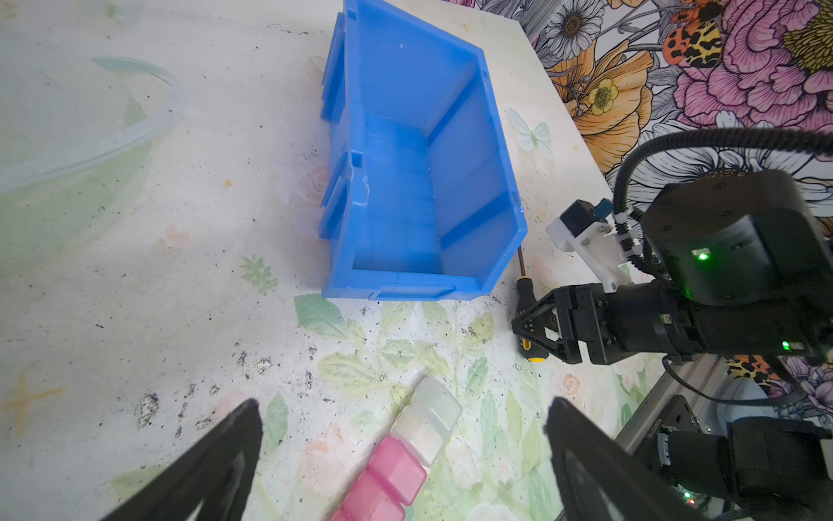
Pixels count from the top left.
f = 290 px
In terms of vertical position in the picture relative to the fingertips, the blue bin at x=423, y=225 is further up.
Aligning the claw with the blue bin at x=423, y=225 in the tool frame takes 16 millimeters right and 33 millimeters down.
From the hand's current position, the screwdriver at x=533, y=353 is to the right.
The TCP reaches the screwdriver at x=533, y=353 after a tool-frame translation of 137 millimeters right, 149 millimeters down and 178 millimeters forward.
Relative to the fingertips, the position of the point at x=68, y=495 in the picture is lower.
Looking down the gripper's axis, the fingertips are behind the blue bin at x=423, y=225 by 244 millimeters.
